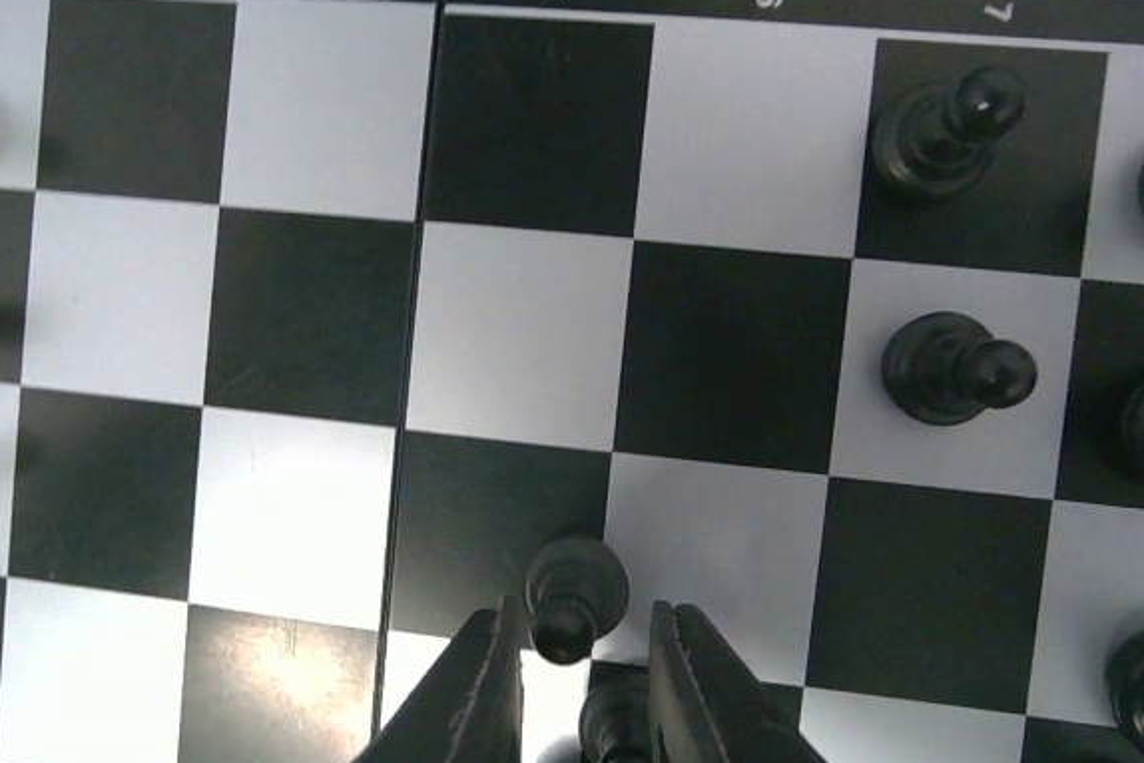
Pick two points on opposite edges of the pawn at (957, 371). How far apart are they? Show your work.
Physical span ≈ 1.5 cm
Endpoints: (939, 313), (973, 417)
Span in the image = √((973 − 939)² + (417 − 313)²) = 109 px
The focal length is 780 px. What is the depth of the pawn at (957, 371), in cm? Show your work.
Depth = focal length × physical span / span in the image = 780 × 1.5 / 109 = 10.7 cm
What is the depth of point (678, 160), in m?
0.113
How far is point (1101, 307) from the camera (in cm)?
10.8
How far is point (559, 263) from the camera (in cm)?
11.6
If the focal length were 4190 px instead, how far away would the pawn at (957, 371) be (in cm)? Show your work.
Depth = focal length × physical span / span in the image = 4190 × 1.5 / 109 = 57.7 cm
